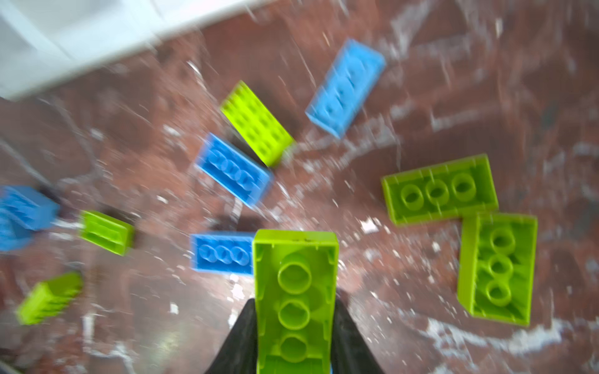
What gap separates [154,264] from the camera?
241 millimetres

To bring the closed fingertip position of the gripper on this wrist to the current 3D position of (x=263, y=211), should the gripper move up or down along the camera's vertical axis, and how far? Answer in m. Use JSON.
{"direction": "up", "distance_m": 0.029}

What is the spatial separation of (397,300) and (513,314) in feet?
0.226

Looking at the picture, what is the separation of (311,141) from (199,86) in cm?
13.2

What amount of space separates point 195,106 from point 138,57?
3.74 inches

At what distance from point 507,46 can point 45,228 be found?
53.4 centimetres

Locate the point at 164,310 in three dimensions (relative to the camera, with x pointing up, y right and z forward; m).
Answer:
(-0.129, -0.143, 0.238)

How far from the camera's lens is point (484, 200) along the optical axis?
140mm

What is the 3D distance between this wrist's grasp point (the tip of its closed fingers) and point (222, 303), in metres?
0.155

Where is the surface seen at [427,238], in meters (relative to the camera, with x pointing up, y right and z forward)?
(-0.037, 0.109, 0.168)

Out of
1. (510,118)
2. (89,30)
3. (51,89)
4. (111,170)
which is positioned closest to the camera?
(510,118)

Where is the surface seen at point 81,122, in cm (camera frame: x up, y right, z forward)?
(7.8, -26.5, 26.6)

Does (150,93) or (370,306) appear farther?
(150,93)

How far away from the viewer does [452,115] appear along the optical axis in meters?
0.162

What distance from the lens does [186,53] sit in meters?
0.223

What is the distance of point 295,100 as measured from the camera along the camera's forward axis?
19.4 cm

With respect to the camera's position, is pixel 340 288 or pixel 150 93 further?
pixel 150 93

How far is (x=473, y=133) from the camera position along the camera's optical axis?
6.25 inches

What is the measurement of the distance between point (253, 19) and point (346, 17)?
0.088 meters

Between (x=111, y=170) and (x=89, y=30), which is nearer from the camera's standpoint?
(x=89, y=30)

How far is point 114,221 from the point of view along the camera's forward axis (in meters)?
0.241

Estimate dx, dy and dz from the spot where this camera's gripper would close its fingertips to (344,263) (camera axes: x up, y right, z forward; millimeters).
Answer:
(-12, 48, 91)

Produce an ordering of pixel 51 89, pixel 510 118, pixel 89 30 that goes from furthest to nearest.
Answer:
pixel 51 89 > pixel 89 30 > pixel 510 118

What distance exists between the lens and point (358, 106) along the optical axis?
0.588ft

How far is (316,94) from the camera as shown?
189mm

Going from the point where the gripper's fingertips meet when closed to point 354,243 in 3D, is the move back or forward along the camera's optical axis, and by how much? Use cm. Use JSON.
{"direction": "forward", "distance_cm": 8.8}

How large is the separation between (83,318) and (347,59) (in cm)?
41.9
